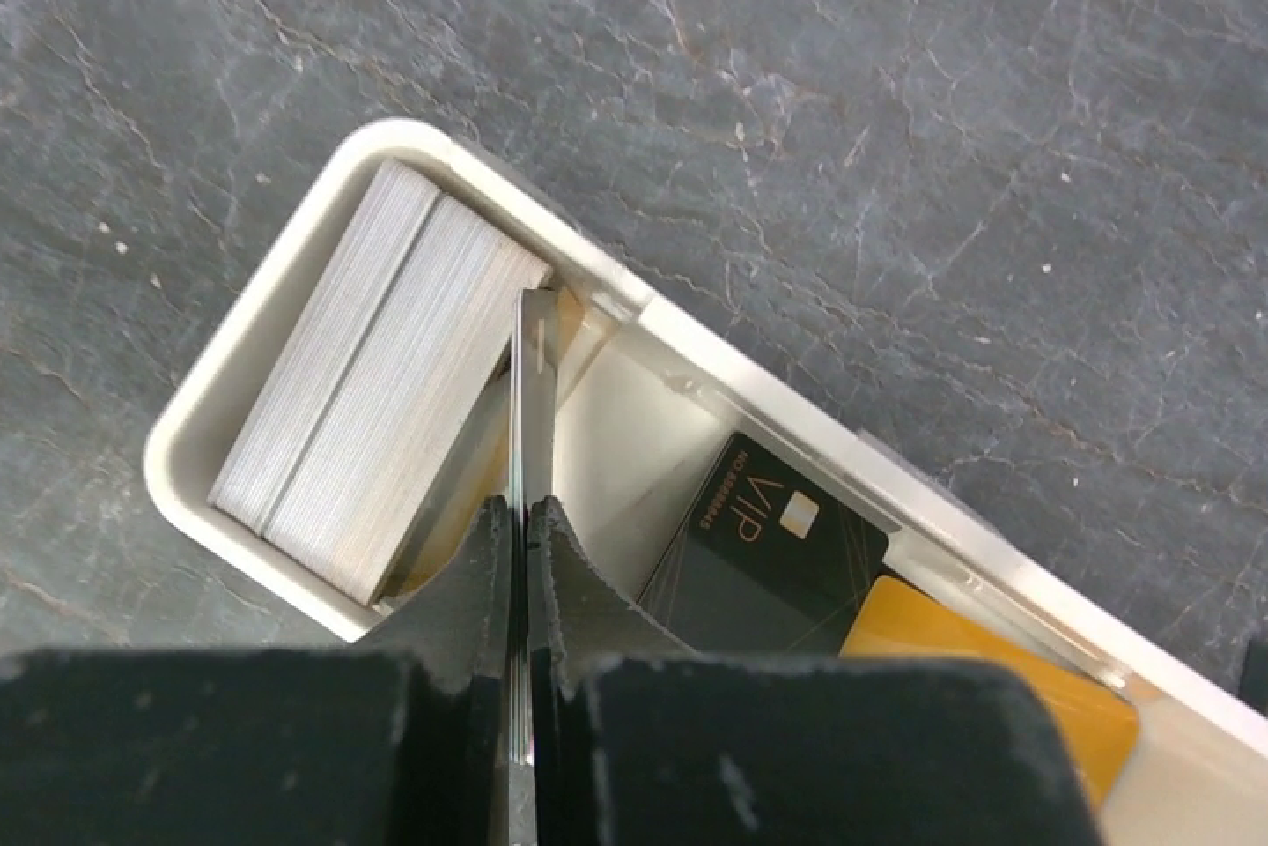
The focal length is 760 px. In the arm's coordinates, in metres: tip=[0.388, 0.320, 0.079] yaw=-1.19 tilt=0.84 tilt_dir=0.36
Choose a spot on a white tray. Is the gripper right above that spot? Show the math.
White tray: pixel (1216, 794)
Where the gripper would land: (519, 473)
Error right in the picture ≈ 0.160 m
Error up in the picture ≈ -0.069 m
Picture right, in the arm's axes = (cos(yaw), sin(yaw)) = (cos(-1.19), sin(-1.19)) = (0.372, -0.928)
Picture up, in the arm's axes = (-sin(yaw), cos(yaw)) = (0.928, 0.372)
Move = error right · picture right + error up · picture up = 0.160 · (0.372, -0.928) + (-0.069) · (0.928, 0.372) = (-0.005, -0.174) m
New position = tip + move = (0.388, 0.320) + (-0.005, -0.174) = (0.383, 0.146) m
Distance to move = √((-0.005)² + (-0.174)²) = 0.174 m
Lined up (within 0.02 m)? 0.174 ≥ 0.02, so no
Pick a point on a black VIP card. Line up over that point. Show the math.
Black VIP card: pixel (768, 564)
Where the gripper would land: (519, 473)
Error right in the picture ≈ 0.066 m
Error up in the picture ≈ -0.022 m
Picture right, in the arm's axes = (cos(yaw), sin(yaw)) = (cos(-1.19), sin(-1.19)) = (0.372, -0.928)
Picture up, in the arm's axes = (-sin(yaw), cos(yaw)) = (0.928, 0.372)
Move = error right · picture right + error up · picture up = 0.066 · (0.372, -0.928) + (-0.022) · (0.928, 0.372) = (0.004, -0.069) m
New position = tip + move = (0.388, 0.320) + (0.004, -0.069) = (0.392, 0.251) m
Distance to move = √(0.004² + (-0.069)²) = 0.069 m
Lined up before the move (within 0.02 m)? 0.069 ≥ 0.02, so no
